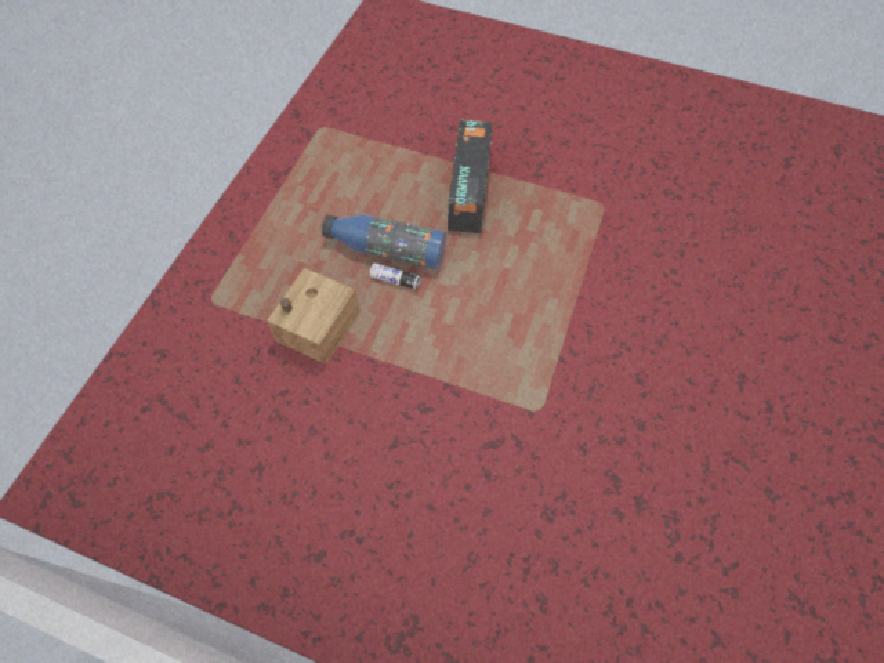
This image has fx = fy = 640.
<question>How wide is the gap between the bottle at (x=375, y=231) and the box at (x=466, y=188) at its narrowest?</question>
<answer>2.7 centimetres</answer>
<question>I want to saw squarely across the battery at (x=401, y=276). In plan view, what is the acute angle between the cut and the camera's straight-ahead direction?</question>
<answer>19 deg</answer>
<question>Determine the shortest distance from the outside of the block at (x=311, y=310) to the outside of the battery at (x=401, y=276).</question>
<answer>4.9 centimetres</answer>
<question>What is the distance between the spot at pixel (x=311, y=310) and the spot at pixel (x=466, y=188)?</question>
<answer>26.1 centimetres</answer>
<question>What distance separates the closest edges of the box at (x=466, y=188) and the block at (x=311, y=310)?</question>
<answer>17.2 centimetres</answer>
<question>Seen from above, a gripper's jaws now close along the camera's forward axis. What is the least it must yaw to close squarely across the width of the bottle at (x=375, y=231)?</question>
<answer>15 deg</answer>
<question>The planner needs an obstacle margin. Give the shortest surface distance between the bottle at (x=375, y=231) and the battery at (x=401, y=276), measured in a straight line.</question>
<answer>1.1 centimetres</answer>
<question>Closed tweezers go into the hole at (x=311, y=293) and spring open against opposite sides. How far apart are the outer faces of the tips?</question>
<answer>1.5 centimetres</answer>
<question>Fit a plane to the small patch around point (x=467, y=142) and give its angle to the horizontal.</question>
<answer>0 deg</answer>
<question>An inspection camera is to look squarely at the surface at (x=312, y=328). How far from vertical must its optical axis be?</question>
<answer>0 deg</answer>
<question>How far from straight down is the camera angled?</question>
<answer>29 deg</answer>
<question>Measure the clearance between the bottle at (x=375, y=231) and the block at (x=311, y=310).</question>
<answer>7.0 centimetres</answer>
